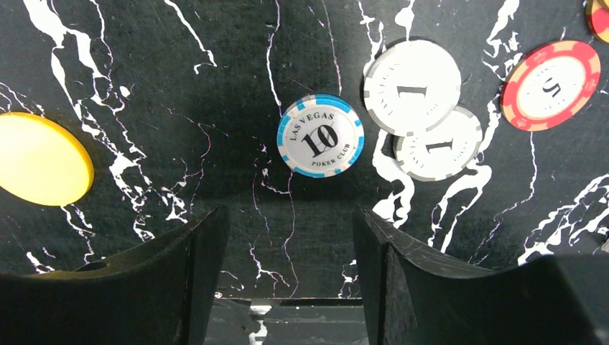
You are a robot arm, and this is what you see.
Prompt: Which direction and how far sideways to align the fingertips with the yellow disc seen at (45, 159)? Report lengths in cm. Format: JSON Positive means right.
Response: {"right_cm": -11.8}

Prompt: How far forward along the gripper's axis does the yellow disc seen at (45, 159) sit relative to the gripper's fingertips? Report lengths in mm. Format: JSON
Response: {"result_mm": 21}

